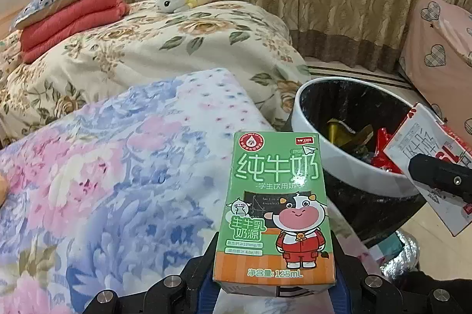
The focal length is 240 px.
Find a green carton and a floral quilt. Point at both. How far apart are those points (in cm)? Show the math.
Green carton: at (274, 208), depth: about 10.2 cm
Floral quilt: at (90, 192), depth: about 19.9 cm
Difference in the image plane: about 19.3 cm
Depth difference = 19.9 - 10.2 = 9.7 cm
Straight-line distance = sqrt(difference in the image plane^2 + depth difference^2) = sqrt(19.3^2 + 9.7^2) = 21.6 cm
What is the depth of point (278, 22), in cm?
109.4
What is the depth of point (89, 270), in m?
0.15
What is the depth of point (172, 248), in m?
0.17
